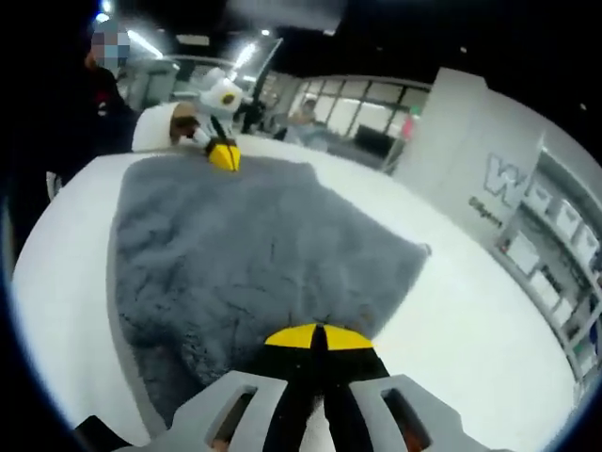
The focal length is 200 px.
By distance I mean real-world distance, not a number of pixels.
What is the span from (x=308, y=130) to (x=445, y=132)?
1.811 metres

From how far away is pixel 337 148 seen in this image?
2211 mm

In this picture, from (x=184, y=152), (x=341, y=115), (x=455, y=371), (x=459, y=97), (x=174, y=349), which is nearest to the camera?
(x=174, y=349)

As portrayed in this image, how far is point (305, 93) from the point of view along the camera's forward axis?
5128 millimetres

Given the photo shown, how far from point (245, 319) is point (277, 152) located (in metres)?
0.514

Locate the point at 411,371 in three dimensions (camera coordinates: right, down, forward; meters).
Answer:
(0.073, 0.103, 0.111)

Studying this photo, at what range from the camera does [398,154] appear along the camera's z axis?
2.461 meters

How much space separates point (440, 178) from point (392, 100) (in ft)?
7.477

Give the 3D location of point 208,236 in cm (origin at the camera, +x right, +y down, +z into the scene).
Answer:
(-8.4, 0.2, 14.4)

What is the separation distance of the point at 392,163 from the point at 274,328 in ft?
9.381

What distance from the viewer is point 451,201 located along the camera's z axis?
208.0 cm

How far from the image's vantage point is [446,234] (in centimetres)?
48.4

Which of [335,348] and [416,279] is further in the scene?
[416,279]

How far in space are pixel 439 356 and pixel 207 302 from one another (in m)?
0.191

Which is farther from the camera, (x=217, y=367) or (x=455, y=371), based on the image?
(x=455, y=371)

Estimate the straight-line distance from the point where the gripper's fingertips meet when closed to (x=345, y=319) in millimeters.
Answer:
13

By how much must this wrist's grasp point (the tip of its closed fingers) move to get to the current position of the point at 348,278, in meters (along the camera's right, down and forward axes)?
(0.018, -0.019, 0.036)

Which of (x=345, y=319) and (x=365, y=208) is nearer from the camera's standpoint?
(x=345, y=319)

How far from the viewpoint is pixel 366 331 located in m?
0.131

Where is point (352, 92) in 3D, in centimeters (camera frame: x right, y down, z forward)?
(94.2, -347.2, 394.5)

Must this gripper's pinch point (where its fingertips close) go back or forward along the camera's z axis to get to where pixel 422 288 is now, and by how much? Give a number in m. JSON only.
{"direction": "forward", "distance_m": 0.085}

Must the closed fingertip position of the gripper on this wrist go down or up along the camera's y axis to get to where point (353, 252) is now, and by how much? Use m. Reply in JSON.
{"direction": "up", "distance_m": 0.037}

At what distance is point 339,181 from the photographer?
47.8 centimetres

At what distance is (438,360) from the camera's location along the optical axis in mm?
124

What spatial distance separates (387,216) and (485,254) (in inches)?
21.51

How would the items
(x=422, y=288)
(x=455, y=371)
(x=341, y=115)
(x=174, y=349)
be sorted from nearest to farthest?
(x=174, y=349), (x=455, y=371), (x=422, y=288), (x=341, y=115)

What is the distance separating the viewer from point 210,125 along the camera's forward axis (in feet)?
0.929
